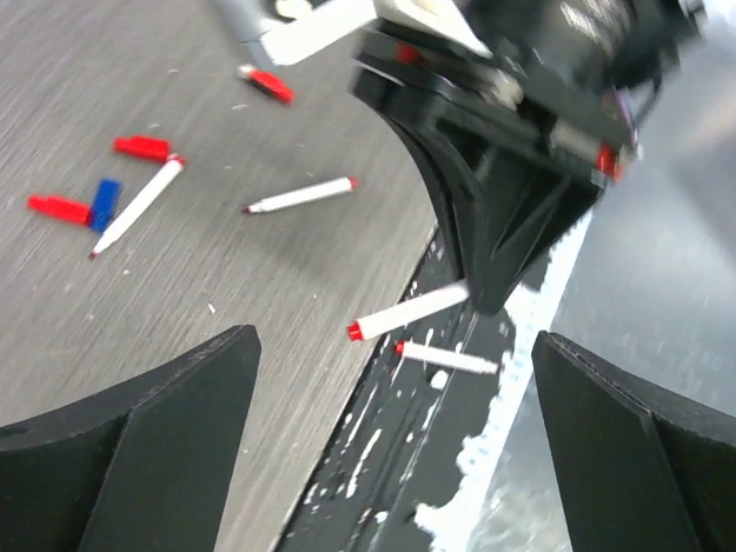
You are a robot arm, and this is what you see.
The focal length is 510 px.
In the actual world, the spot at pixel <663, 394> is how far from the spot at pixel <223, 66>? A rough figure will do. Don't use digits. Answer: Fifteen inches
Determine whether the spot at pixel <223, 66> is located at a distance greater than 10 inches from the camera. Write 1 for yes and 0 for no. Answer: 1
how far away is the spot at pixel <311, 346> from the spot at pixel <352, 404>
A rough figure will do. Don't use digits. Answer: Two inches
Based on this photo, what's the distance between the spot at pixel <325, 464> and the spot at pixel <26, 313>? A rough figure will do. Don't use digits. Answer: Eight inches
Who's farther from the camera here, the spot at pixel <663, 394> or the spot at pixel <26, 313>? Answer: The spot at pixel <26, 313>
